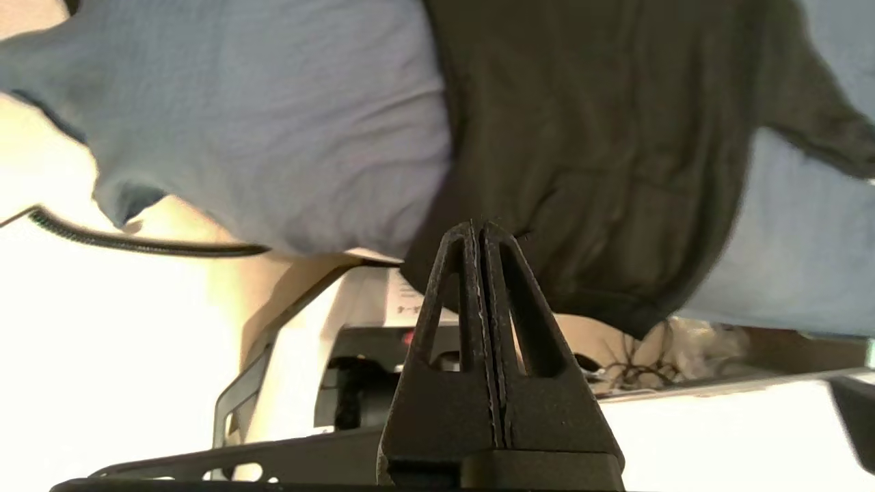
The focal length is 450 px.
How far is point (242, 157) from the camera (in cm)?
36.0
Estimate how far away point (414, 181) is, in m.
0.43
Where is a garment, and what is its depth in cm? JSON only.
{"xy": [615, 94], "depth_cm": 49.2}
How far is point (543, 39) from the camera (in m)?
0.44
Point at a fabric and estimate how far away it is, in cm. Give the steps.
Pixel: (256, 108)
Endpoints: (60, 128), (447, 128)
Size in the image = 447 − 60 = 387 px
Actual size ≈ 31.6 cm
Distance = focal length × actual size / size in the image = 450 × 31.6 / 387 = 36.7 cm
